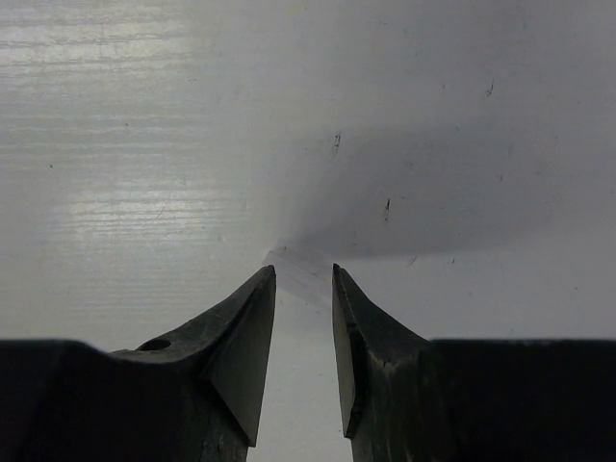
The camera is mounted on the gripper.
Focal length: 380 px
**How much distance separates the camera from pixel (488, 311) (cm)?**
19.0 cm.

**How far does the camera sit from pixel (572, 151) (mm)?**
157 mm.

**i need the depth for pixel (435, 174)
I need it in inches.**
6.2 in.

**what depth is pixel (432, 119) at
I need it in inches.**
5.8 in.

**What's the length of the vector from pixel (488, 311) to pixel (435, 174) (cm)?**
8.1 cm.

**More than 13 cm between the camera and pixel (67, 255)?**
Yes.

